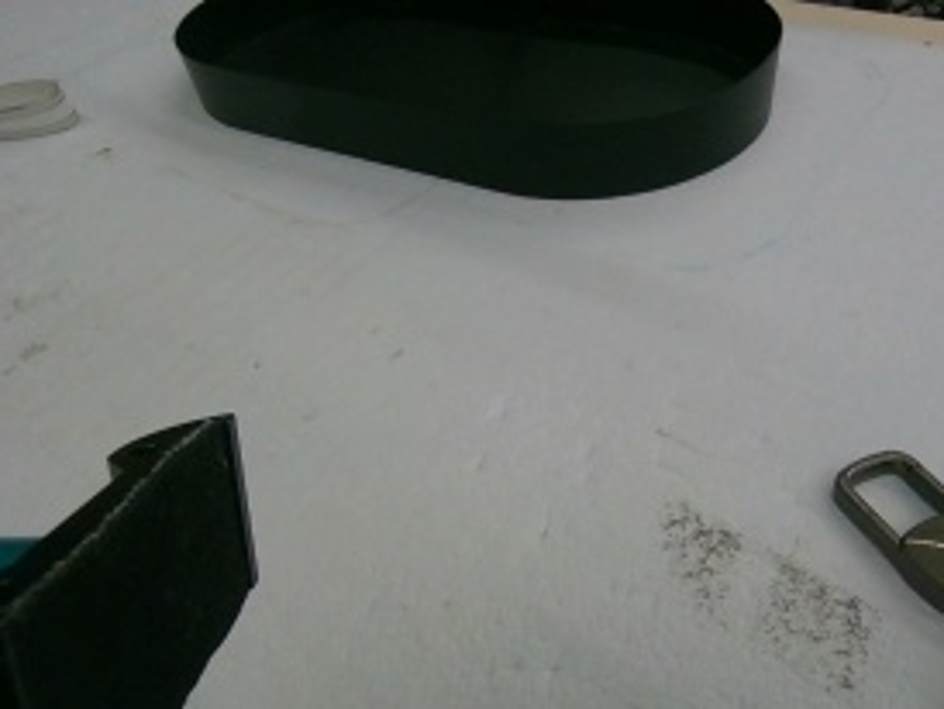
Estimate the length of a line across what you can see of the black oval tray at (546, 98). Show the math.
Physical size: about 25.1 cm
Edges: (201, 99), (770, 99)
Size in pixels = 770 - 201 = 569 px
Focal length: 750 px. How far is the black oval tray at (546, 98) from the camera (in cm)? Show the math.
Distance from the camera = focal length * physical size / size in pixels = 750 * 25.1 / 569 = 33.1 cm
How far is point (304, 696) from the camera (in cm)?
15.8
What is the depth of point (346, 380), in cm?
22.3
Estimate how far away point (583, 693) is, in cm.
15.3
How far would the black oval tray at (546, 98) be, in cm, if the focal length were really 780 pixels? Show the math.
Distance from the camera = focal length * physical size / size in pixels = 780 * 25.1 / 569 = 34.4 cm
